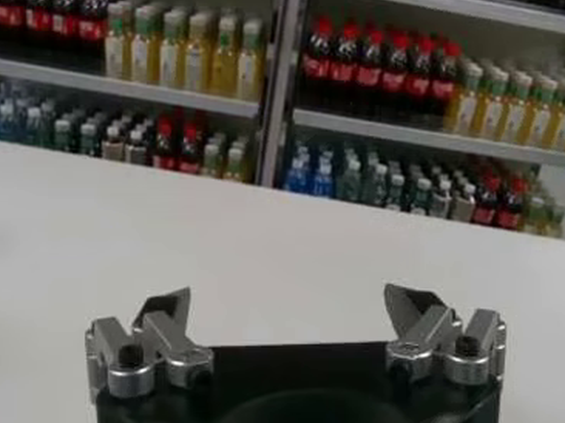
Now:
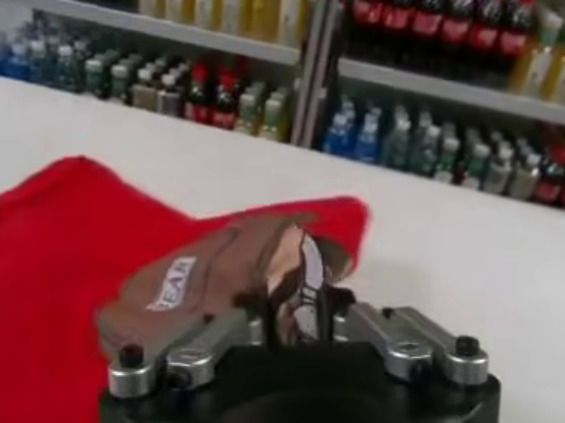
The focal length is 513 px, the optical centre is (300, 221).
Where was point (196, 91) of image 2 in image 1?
[163, 145]
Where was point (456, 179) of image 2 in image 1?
[404, 209]
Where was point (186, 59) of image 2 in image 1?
[149, 115]
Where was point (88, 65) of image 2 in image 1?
[57, 125]
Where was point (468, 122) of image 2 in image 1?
[410, 159]
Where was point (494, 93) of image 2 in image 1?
[431, 133]
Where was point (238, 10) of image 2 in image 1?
[200, 70]
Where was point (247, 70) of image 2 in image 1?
[208, 123]
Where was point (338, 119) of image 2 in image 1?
[296, 163]
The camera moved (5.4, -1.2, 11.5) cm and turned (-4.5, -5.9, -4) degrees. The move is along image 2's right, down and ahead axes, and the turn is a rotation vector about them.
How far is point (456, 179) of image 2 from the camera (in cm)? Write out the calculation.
In image 1: (404, 209)
Lens distortion: small
Without the rotation = (404, 209) rotated by (4.5, 5.9, 4) degrees = (463, 177)
Parallax in x = 463 − 456 = 7 px, too small to triangulate
Depth ≈ 141.2 cm
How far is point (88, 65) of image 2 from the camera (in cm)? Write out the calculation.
In image 1: (57, 125)
Lens distortion: small
Without the rotation = (57, 125) rotated by (4.5, 5.9, 4) degrees = (123, 73)
Parallax in x = 123 − 88 = 35 px
Pixels from centre = 123 − 300 = -177 px
Depth = (focal length × move right − pixels from centre × move ahead) ÷ parallax = (513 × 5.4 − (-177) × 11.5) ÷ 35 = (2770.2 − (-2035.5)) ÷ 35 = 4805.7 ÷ 35 = 137.3 cm
